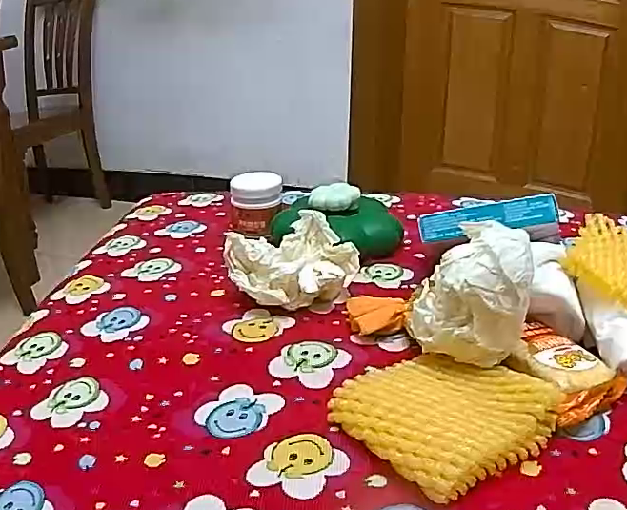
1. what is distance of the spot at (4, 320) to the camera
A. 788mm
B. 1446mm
B
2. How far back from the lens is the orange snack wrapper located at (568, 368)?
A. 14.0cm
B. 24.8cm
B
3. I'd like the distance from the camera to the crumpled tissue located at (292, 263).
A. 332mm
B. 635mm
A
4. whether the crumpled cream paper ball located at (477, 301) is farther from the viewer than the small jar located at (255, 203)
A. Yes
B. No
B
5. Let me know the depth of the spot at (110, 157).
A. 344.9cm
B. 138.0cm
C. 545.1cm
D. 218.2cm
D
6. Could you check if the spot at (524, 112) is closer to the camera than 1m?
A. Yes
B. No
B
